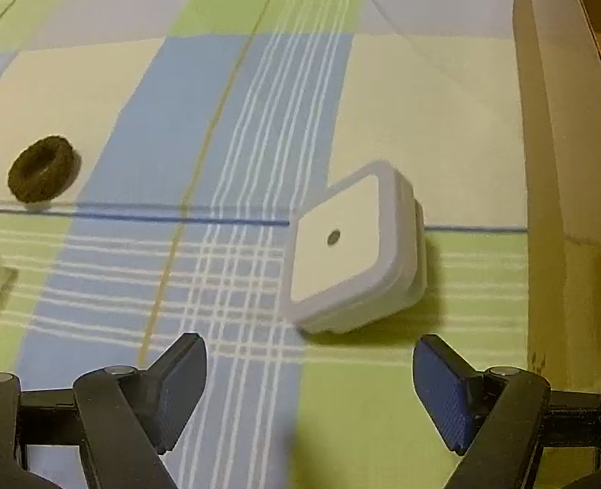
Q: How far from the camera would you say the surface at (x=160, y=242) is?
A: Looks like 285 mm.
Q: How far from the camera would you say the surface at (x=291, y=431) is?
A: Looks like 220 mm.
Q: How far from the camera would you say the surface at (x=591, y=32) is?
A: Looks like 152 mm.
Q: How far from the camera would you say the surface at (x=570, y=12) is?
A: Looks like 179 mm.
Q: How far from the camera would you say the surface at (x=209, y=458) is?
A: Looks like 215 mm.
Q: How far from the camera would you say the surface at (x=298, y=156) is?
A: Looks like 311 mm.
